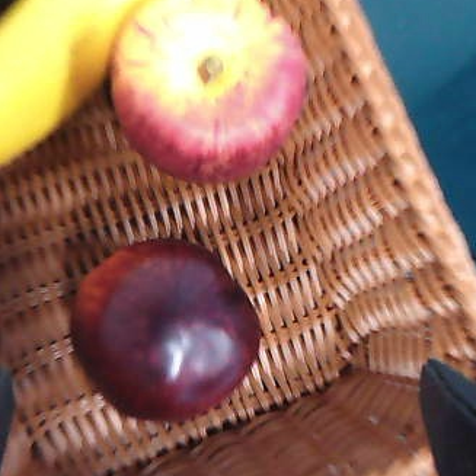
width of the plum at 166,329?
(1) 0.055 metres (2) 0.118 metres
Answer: (1) 0.055 metres
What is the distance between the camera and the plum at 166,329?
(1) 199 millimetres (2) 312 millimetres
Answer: (1) 199 millimetres
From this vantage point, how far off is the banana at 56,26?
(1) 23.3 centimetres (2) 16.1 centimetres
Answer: (1) 23.3 centimetres
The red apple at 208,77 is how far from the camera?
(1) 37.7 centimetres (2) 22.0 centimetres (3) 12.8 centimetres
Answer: (2) 22.0 centimetres
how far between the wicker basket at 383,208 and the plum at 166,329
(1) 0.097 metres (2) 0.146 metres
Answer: (1) 0.097 metres
